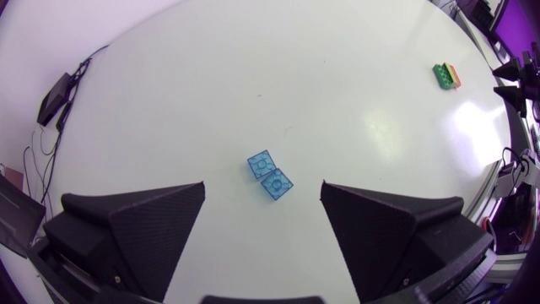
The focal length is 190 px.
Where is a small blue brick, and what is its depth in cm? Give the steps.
Position in the image: (276, 182)
Edge pixels: (269, 175), (284, 192)
Size in the image = sqrt((284 - 269)^2 + (192 - 175)^2) = 23 px
True size ≈ 3.1 cm
Distance from the camera = focal length * true size / size in the image = 190 * 3.1 / 23 = 25.6 cm
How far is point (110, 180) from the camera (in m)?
0.29
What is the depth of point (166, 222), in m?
0.07
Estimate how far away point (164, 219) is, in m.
0.07
